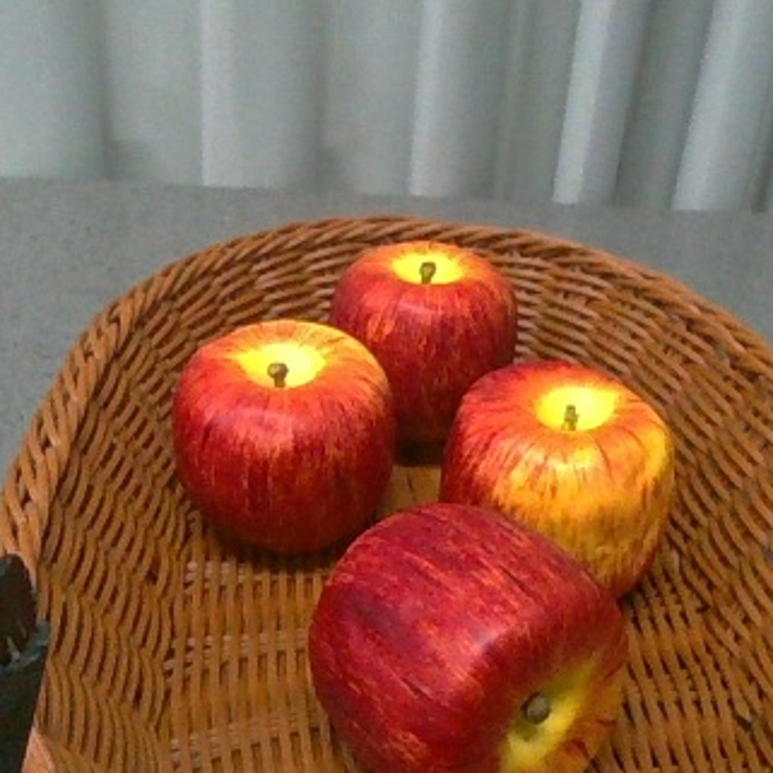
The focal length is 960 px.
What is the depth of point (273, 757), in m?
0.246
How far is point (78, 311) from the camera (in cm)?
48.2
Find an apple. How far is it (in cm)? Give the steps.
Location: (557, 449)
Edges: (462, 401), (667, 515)
Apparent size = sqrt((667 - 462)^2 + (515 - 401)^2) = 235 px
Actual size ≈ 6.5 cm
Distance from the camera = focal length * actual size / apparent size = 960 * 6.5 / 235 = 26.6 cm
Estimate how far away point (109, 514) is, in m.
0.283
